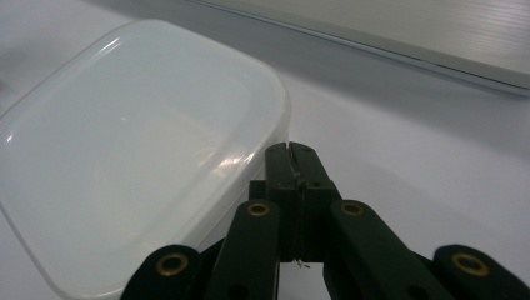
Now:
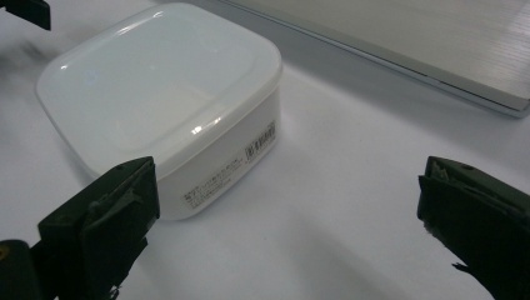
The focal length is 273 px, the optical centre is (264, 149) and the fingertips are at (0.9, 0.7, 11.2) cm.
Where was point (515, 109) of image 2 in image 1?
[525, 88]
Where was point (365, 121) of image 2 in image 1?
[360, 124]
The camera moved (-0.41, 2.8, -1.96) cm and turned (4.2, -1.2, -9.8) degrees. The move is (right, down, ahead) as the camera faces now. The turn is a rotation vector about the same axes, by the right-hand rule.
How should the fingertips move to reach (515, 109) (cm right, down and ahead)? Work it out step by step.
Match in image 1: (525, 88)
Lens distortion: small
Without the rotation = (525, 88) rotated by (-4.2, 1.2, 9.8) degrees = (539, 154)
Parallax in y = 154 − 109 = 45 px
Pixels from centre = 154 − 149 = 5 px
Depth = (focal length × move down − pixels from centre × move ahead) ÷ parallax = (273 × 2.8 − 5 × (-1.96)) ÷ 45 = (764.4 − (-9.8)) ÷ 45 = 774.2 ÷ 45 = 17.2 cm
Right of the camera ≈ 16.0 cm
Down from the camera ≈ -2.6 cm
From the fingertips = (right, down, depth) − fingertips = (16.0, -2.6, 17.2) − (0.9, 0.7, 11.2) = (15.1, -3.3, 6.0) cm
Between the fingers? no
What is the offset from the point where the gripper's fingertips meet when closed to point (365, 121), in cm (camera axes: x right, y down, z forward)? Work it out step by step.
Match in image 1: (360, 124)
Lens distortion: small
Without the rotation = (360, 124) rotated by (-4.2, 1.2, 9.8) degrees = (367, 161)
Parallax in y = 161 − 121 = 40 px
Pixels from centre = 161 − 149 = 12 px
Depth = (focal length × move down − pixels from centre × move ahead) ÷ parallax = (273 × 2.8 − 12 × (-1.96)) ÷ 40 = (764.4 − (-23.52)) ÷ 40 = 787.92 ÷ 40 = 19.7 cm
Right of the camera = (x − centre x) × depth ÷ focal length = (365 − 264) × 19.7 ÷ 273 = 7.3 cm
Down from the camera = (y − centre y) × depth ÷ focal length = (121 − 149) × 19.7 ÷ 273 = -2.0 cm
From the fingertips = (right, down, depth) − fingertips = (7.3, -2.0, 19.7) − (0.9, 0.7, 11.2) = (6.4, -2.7, 8.5) cm
Between the fingers? no
